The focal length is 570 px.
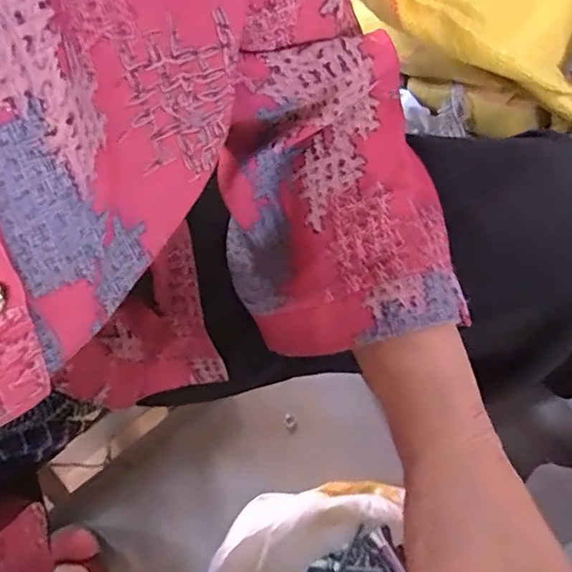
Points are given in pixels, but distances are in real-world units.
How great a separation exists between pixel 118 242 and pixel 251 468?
52.3 centimetres

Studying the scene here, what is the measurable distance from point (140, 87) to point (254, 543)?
0.474 meters

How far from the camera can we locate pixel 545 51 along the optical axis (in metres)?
0.340

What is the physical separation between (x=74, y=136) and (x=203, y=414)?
56.8cm

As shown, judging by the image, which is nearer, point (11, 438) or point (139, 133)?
point (139, 133)

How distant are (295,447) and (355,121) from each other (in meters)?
0.553

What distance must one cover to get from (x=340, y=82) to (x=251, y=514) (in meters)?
0.586

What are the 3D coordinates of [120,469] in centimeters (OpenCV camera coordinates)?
(-19.0, 20.7, 72.4)

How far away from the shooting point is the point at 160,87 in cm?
23.6

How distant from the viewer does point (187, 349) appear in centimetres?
37.8

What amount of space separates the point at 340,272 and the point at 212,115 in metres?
0.094

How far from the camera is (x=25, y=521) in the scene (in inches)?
14.98

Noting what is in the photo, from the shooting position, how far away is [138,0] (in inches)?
8.18

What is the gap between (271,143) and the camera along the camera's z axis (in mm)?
287

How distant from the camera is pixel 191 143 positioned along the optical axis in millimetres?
256

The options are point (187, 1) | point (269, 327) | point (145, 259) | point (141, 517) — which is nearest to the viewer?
point (187, 1)

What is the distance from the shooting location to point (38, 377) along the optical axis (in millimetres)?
248

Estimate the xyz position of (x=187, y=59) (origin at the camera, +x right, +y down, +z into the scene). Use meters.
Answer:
(-0.041, -0.094, 0.226)

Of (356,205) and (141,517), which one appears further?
(141,517)

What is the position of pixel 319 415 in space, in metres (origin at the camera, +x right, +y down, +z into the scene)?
(0.045, 0.160, 0.768)

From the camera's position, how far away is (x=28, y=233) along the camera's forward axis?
217mm

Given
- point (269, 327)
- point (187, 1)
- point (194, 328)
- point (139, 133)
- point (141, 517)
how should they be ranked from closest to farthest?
point (187, 1) → point (139, 133) → point (269, 327) → point (194, 328) → point (141, 517)

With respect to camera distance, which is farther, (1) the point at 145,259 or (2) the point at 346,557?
(2) the point at 346,557
